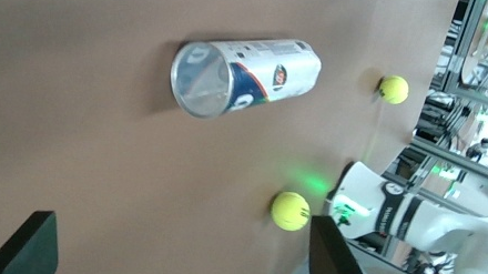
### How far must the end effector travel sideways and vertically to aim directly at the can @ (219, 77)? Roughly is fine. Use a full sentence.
Lining up the fingers on the can @ (219, 77) means moving them 18 mm to the right and 40 mm up.

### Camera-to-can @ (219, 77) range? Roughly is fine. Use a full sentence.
Seen from the camera, the can @ (219, 77) lies at a depth of 416 mm.

